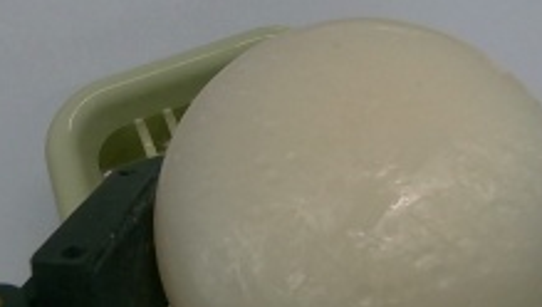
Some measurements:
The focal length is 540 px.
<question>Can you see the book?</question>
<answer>No.</answer>
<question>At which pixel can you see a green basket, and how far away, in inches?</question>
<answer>column 100, row 125, 6.1 inches</answer>
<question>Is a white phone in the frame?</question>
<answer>No.</answer>
